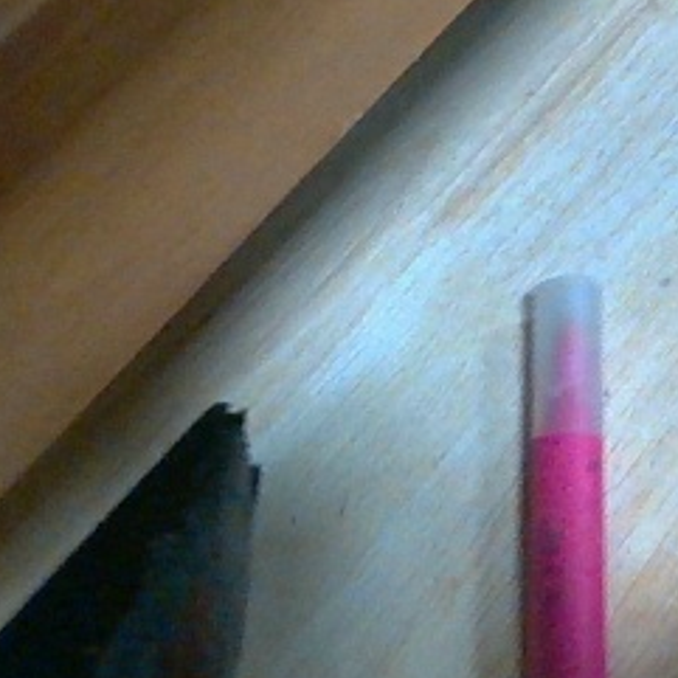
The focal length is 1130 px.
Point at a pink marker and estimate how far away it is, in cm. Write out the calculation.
Location: (564, 611)
Edge pixels: (521, 583), (606, 583)
Apparent size = 606 - 521 = 85 px
Physical size ≈ 1.7 cm
Depth = focal length · physical size / apparent size = 1130 · 1.7 / 85 = 22.6 cm
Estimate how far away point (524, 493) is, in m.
0.241
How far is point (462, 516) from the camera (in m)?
0.241
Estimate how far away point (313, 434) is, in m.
0.256
